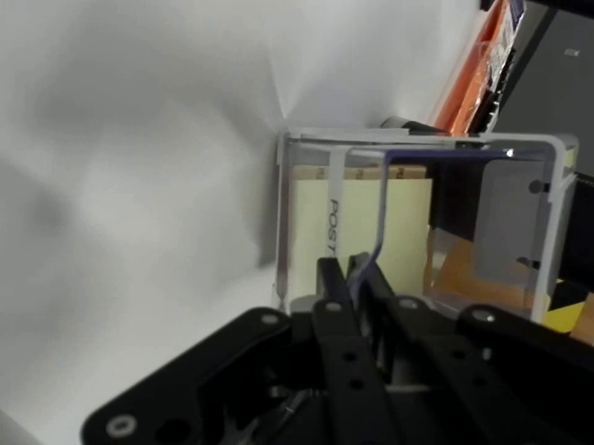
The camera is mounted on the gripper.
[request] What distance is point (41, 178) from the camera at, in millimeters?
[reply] about 152 millimeters
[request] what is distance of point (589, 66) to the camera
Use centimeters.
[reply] about 344.4 centimeters
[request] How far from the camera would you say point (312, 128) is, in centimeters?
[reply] about 27.0 centimeters
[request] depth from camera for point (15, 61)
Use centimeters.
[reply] about 13.0 centimeters
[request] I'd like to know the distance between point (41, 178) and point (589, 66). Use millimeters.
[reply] about 4110 millimeters
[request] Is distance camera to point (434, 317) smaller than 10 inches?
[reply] yes
